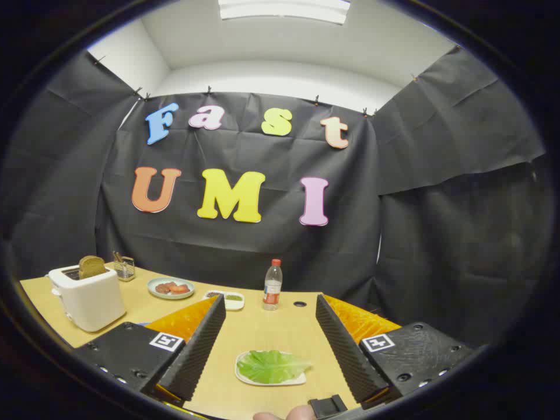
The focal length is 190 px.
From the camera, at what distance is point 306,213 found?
1.03m

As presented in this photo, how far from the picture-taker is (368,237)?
3.320 feet

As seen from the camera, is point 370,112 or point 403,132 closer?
point 403,132

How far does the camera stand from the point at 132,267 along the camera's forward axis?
0.64 m

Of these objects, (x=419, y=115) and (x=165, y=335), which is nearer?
(x=165, y=335)

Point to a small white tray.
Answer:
(244, 378)

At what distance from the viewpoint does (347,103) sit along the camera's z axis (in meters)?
1.12

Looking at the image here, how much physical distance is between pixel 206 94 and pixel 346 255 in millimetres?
1576

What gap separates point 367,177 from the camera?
105.5 centimetres

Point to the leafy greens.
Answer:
(272, 367)

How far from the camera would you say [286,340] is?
1.323ft

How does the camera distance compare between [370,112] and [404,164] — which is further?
[370,112]

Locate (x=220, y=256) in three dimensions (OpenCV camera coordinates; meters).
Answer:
(-0.319, 0.286, 0.951)

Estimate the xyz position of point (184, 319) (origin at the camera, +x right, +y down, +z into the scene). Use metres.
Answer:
(-0.061, 0.079, 0.088)

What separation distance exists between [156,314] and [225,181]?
83.8 centimetres

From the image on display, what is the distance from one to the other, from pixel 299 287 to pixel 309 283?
6.4 centimetres

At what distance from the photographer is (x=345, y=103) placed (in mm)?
1124

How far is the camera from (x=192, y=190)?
984 mm

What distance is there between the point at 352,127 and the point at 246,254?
1151mm
